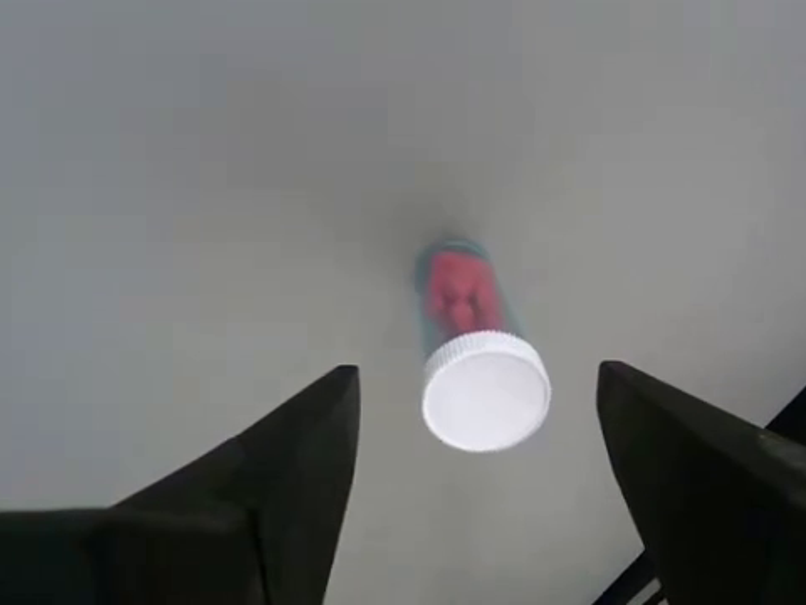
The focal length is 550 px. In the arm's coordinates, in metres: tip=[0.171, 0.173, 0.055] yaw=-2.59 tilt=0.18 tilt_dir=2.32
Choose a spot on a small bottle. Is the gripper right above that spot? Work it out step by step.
Small bottle: pixel (487, 380)
Spot straight below the gripper: (490, 378)
Offset right in the image ≈ -0.001 m
Offset up in the image ≈ -0.001 m
Image right, in the arm's axes = (cos(yaw), sin(yaw)) = (cos(-2.59), sin(-2.59)) = (-0.852, -0.524)
Image up, in the arm's axes = (-sin(yaw), cos(yaw)) = (0.524, -0.852)
Move = offset right * image right + offset up * image up = -0.001 * (-0.852, -0.524) + (-0.001) * (0.524, -0.852) = (0.000, 0.001) m
Target = tip + move = (0.171, 0.173) + (0.000, 0.001) = (0.171, 0.174) m
Length of the move = sqrt(0.000^2 + 0.001^2) = 0.001 m
Lined up (within 0.02 m)? 0.001 < 0.02, so yes
